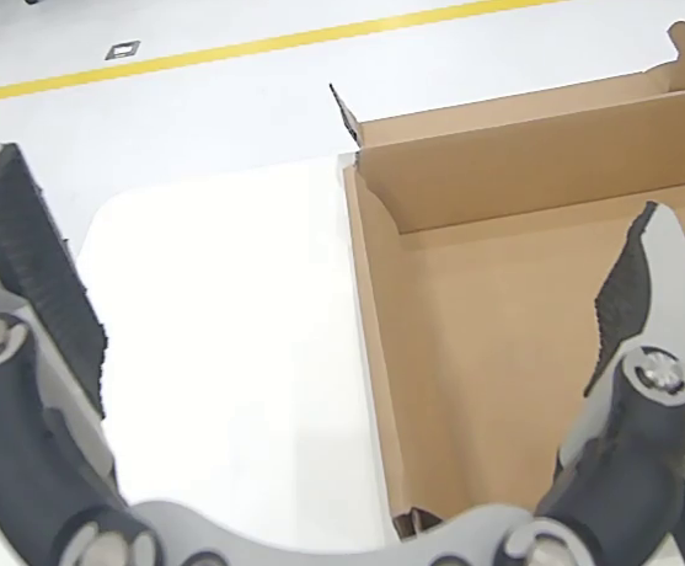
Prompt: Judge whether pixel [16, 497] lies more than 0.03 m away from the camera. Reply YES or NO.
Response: YES

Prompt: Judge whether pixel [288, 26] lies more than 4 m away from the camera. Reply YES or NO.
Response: NO

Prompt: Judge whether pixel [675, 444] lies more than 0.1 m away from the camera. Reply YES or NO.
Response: NO

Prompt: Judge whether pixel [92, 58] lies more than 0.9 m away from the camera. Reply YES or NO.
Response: YES

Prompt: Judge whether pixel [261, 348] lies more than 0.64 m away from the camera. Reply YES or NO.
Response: NO

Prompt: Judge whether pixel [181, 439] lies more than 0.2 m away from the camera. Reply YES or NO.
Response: YES

